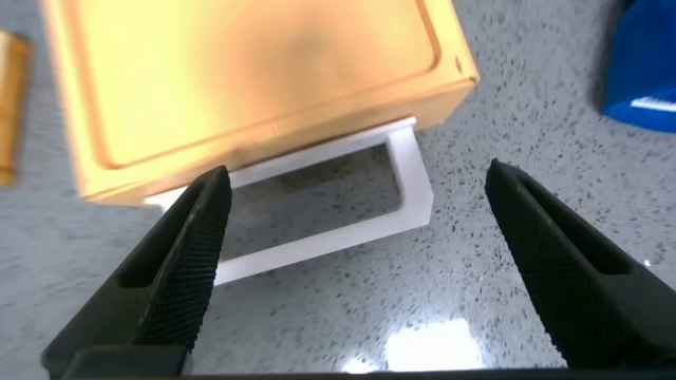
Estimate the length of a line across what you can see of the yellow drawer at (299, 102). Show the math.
True size ≈ 20.4 cm
Edge pixels: (61, 102), (459, 102)
Size in the image = 459 - 61 = 398 px
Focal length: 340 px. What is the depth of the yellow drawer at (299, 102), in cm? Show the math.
Distance from the camera = focal length * true size / size in the image = 340 * 20.4 / 398 = 17.4 cm
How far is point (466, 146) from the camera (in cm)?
22.6
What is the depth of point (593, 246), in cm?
8.0
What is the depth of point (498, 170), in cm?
10.9
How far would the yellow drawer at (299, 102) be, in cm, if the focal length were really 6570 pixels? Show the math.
Distance from the camera = focal length * true size / size in the image = 6570 * 20.4 / 398 = 336.8 cm
